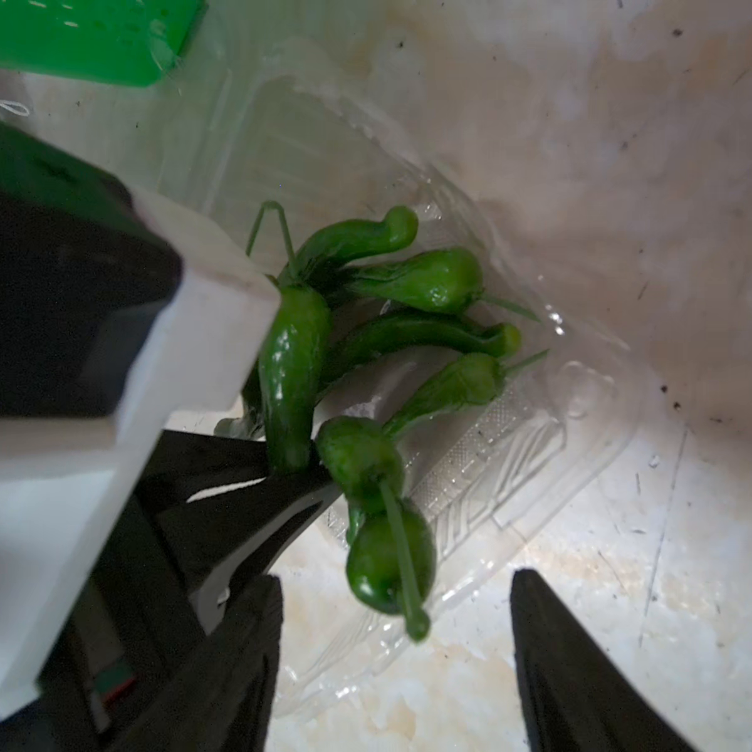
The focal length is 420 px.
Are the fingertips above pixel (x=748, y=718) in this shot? Yes
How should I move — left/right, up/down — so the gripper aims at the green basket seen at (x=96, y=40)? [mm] 130 mm to the left / 126 mm up
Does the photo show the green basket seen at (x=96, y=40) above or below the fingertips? Above
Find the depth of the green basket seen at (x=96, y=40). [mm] About 184 mm
